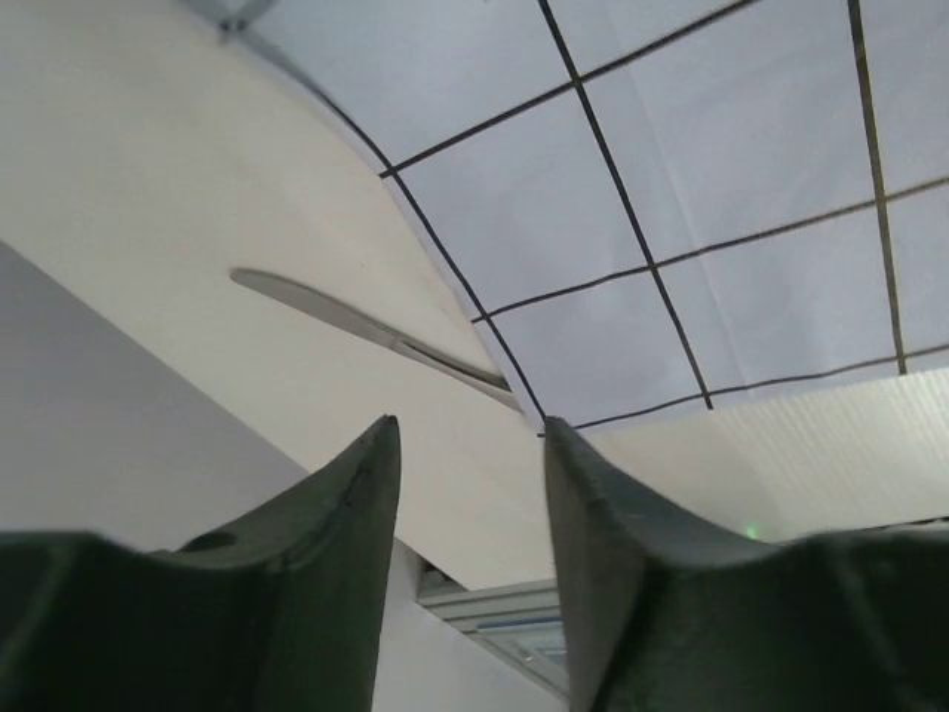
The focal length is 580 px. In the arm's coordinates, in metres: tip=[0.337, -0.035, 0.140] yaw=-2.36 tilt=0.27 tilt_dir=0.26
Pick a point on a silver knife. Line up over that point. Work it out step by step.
Silver knife: at (372, 327)
Spot straight below the gripper: (541, 202)
Gap right in the picture ≈ -0.085 m
Gap up in the picture ≈ -0.082 m
Picture right, in the arm's axes = (cos(yaw), sin(yaw)) = (cos(-2.36), sin(-2.36)) = (-0.710, -0.704)
Picture up, in the arm's axes = (-sin(yaw), cos(yaw)) = (0.704, -0.710)
Move = gap right * picture right + gap up * picture up = -0.085 * (-0.710, -0.704) + (-0.082) * (0.704, -0.710) = (0.003, 0.118) m
New position = tip + move = (0.337, -0.035) + (0.003, 0.118) = (0.340, 0.083) m
Length of the move = sqrt(0.003^2 + 0.118^2) = 0.118 m
Lined up before moving (within 0.02 m)? 0.118 >= 0.02, so no
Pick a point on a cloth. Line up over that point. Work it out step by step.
Cloth: at (668, 193)
Spot straight below the gripper: (541, 202)
Gap right in the picture ≈ 0.049 m
Gap up in the picture ≈ 0.009 m
Picture right, in the arm's axes = (cos(yaw), sin(yaw)) = (cos(-2.36), sin(-2.36)) = (-0.710, -0.704)
Picture up, in the arm's axes = (-sin(yaw), cos(yaw)) = (0.704, -0.710)
Move = gap right * picture right + gap up * picture up = 0.049 * (-0.710, -0.704) + 0.009 * (0.704, -0.710) = (-0.028, -0.041) m
New position = tip + move = (0.337, -0.035) + (-0.028, -0.041) = (0.309, -0.076) m
Length of the move = sqrt((-0.028)^2 + (-0.041)^2) = 0.050 m
Lined up before moving (within 0.02 m)? 0.050 >= 0.02, so no
